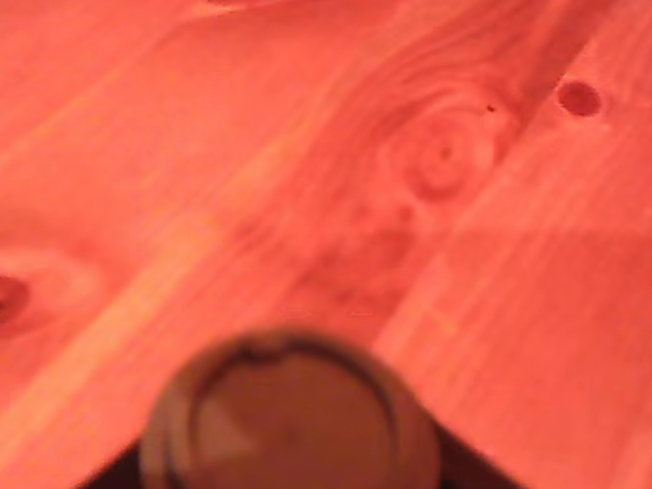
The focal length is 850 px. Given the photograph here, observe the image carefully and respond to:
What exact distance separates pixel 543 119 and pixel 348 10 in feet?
0.20

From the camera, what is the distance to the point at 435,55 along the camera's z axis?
0.22 metres

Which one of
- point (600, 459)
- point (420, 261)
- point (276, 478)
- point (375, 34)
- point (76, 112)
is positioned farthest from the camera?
point (375, 34)

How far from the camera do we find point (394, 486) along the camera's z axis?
8.8cm

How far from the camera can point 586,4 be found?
9.61 inches

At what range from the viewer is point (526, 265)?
0.18 meters

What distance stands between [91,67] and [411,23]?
8.5 cm

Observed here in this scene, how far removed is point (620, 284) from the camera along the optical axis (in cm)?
17.8

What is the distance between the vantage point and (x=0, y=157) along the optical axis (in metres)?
0.18

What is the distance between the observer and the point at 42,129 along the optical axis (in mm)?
192

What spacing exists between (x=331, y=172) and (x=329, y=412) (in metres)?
0.10

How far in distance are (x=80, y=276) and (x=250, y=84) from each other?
70 mm

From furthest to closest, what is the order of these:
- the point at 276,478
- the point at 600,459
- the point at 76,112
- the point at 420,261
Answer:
the point at 76,112 > the point at 420,261 > the point at 600,459 > the point at 276,478

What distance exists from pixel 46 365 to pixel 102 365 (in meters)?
0.01

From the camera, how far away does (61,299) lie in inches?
6.35

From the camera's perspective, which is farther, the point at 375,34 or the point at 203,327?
the point at 375,34

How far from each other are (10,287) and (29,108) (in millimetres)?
54

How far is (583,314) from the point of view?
0.563ft

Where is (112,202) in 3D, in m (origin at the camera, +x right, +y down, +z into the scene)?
(-0.046, -0.009, 0.179)

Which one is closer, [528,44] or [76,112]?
[76,112]

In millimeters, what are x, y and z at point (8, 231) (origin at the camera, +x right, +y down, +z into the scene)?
(-65, -3, 171)

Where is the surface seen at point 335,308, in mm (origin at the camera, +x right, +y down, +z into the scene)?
(2, 13, 166)

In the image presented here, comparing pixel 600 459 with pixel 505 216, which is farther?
pixel 505 216
